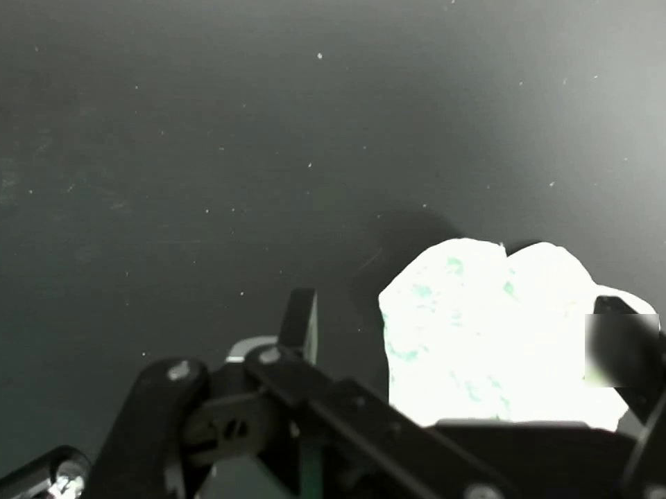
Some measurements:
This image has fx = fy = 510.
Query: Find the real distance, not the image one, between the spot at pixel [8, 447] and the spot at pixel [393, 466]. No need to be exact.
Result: 44 centimetres
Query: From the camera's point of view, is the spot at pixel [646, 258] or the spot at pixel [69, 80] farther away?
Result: the spot at pixel [69, 80]
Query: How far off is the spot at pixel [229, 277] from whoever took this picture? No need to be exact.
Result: 33 centimetres
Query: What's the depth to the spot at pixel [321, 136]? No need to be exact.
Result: 29 centimetres
